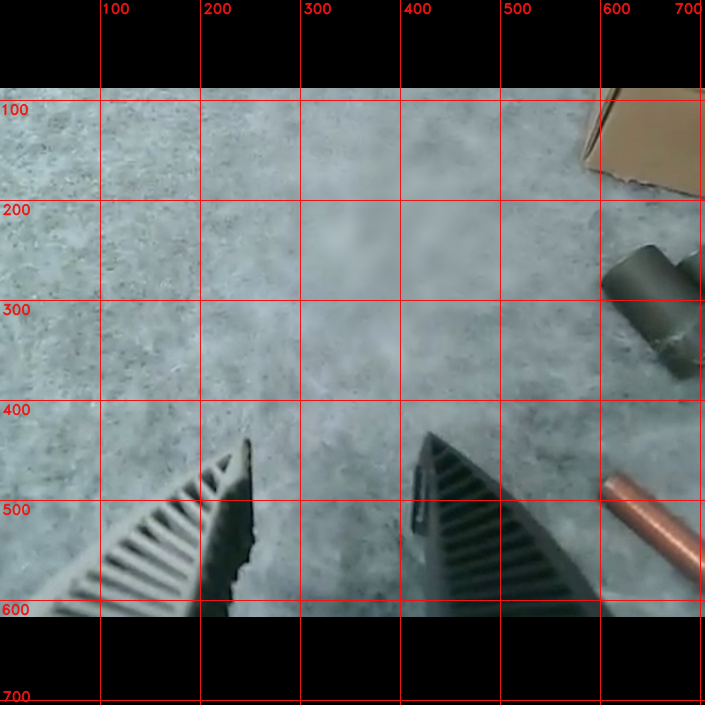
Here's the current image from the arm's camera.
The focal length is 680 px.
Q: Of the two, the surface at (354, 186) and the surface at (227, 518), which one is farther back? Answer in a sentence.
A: Of the surface at (354, 186) and the surface at (227, 518), the more remote from the camera is the surface at (354, 186).
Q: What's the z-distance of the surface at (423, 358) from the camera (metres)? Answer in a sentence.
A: The z-distance from the camera to the surface at (423, 358) is 0.172 meters.
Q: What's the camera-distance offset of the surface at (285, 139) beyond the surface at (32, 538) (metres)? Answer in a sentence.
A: Relative to the camera, the surface at (285, 139) is deeper than the surface at (32, 538) by 0.040 meters.
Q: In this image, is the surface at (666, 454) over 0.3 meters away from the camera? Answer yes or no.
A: no
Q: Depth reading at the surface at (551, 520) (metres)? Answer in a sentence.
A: In this image, the depth of the surface at (551, 520) is roughly 0.160 meters.
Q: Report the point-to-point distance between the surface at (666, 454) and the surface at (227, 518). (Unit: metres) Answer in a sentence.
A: A straight line from the surface at (666, 454) to the surface at (227, 518) would be 0.113 meters long.
